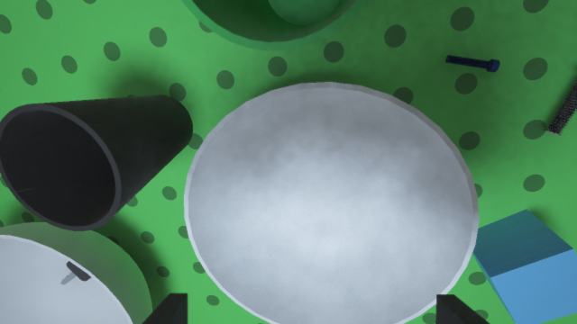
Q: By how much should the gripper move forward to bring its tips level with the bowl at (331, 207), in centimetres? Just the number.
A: 11.9
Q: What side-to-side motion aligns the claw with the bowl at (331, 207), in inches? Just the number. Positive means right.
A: +1.0
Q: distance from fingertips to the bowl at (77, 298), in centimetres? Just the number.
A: 31.9
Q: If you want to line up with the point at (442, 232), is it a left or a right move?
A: right
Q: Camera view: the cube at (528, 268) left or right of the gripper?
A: right
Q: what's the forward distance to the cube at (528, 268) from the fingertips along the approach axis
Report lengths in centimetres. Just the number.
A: 6.2
